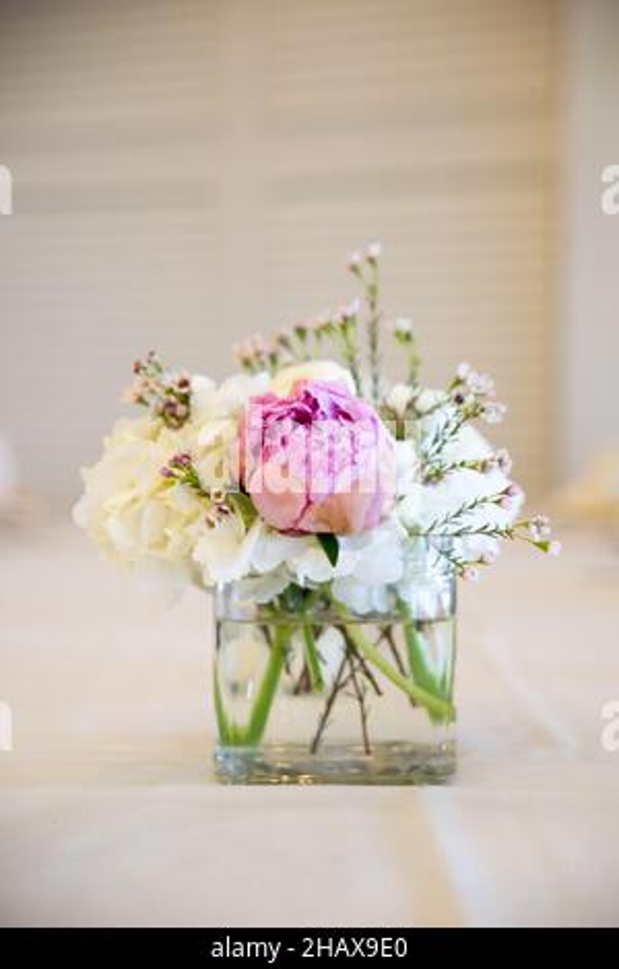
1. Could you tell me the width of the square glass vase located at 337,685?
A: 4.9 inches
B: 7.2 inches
A: 4.9 inches
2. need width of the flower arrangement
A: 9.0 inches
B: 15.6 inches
A: 9.0 inches
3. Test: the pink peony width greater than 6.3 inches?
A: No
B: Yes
A: No
